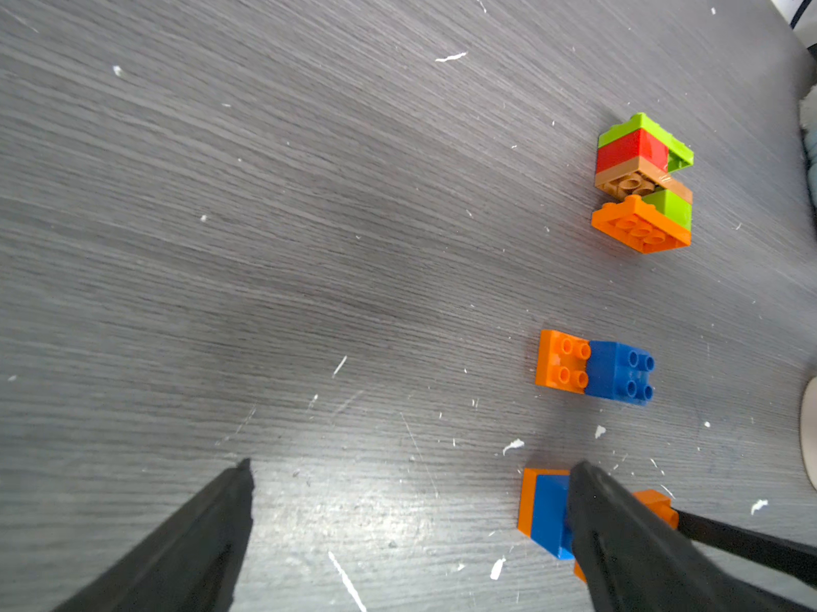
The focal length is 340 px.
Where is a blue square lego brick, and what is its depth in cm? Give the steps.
Position in the image: (619, 364)
Edges: (586, 365), (648, 377)
Span in the image = √((648 − 586)² + (377 − 365)²) = 63 px
Physical span ≈ 3.7 cm
Distance = focal length × physical span / span in the image = 340 × 3.7 / 63 = 20.0 cm
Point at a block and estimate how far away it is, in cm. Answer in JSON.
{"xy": [565, 351], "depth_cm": 20.1}
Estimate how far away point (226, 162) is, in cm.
14.2
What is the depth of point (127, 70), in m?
0.130
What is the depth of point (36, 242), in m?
0.115
